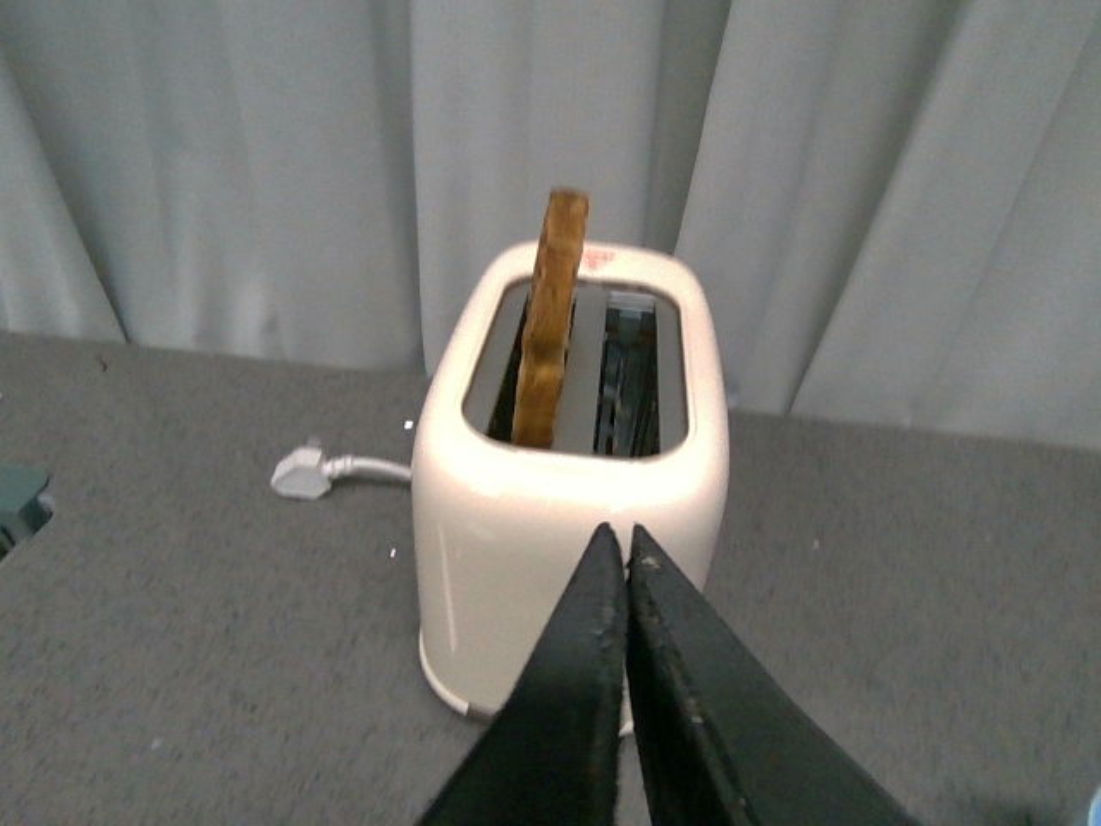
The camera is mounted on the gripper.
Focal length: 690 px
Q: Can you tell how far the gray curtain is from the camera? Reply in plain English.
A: The depth at the gray curtain is 44.9 centimetres.
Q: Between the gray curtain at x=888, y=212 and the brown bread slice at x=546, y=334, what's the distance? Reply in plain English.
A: The direct distance between the gray curtain at x=888, y=212 and the brown bread slice at x=546, y=334 works out to 32.3 centimetres.
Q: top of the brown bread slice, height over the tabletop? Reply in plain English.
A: The top of the brown bread slice is 23.7 centimetres above the tabletop.
